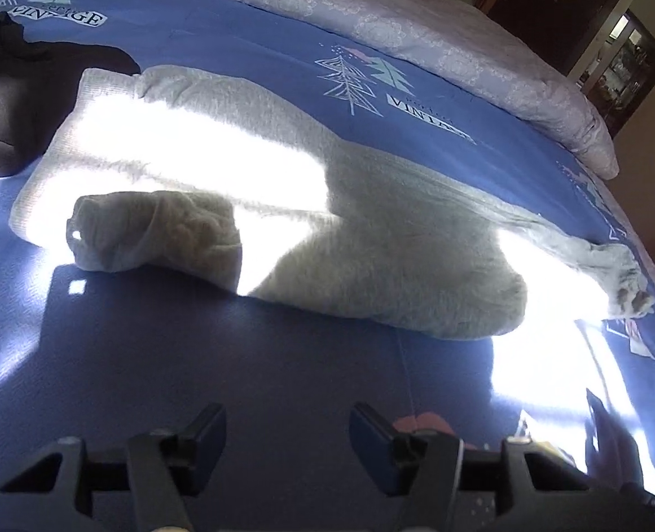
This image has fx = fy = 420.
Camera-wise, pixel 420,513 or pixel 138,235, which is closer?
pixel 420,513
Please tell me the depth of pixel 599,37 as seen from the camera.
around 220.4 centimetres
I'd like the distance from the camera to pixel 244,156.
around 27.9 centimetres
Tell me how far into the scene pixel 421,496 sits, measured from the camera.
around 6.8 centimetres
